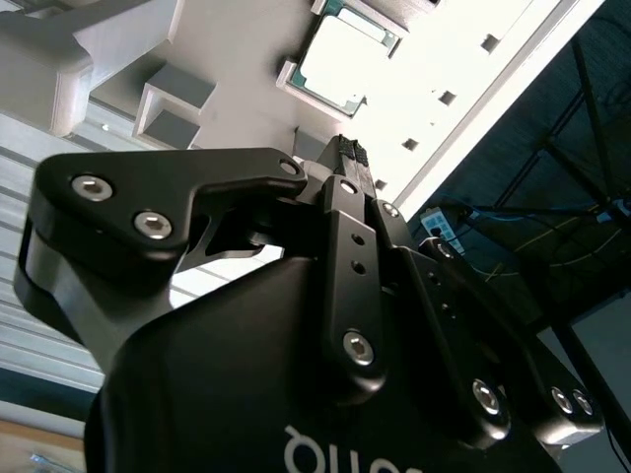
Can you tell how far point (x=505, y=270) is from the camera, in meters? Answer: Approximately 1.434 meters.
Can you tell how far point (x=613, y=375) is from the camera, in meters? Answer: Approximately 1.050 meters.
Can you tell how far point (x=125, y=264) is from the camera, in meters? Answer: Approximately 0.070 meters.
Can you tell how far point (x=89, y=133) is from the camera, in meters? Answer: Approximately 0.286 meters.
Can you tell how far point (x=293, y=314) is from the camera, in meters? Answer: Approximately 0.080 meters.
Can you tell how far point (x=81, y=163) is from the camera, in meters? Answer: Approximately 0.077 meters.
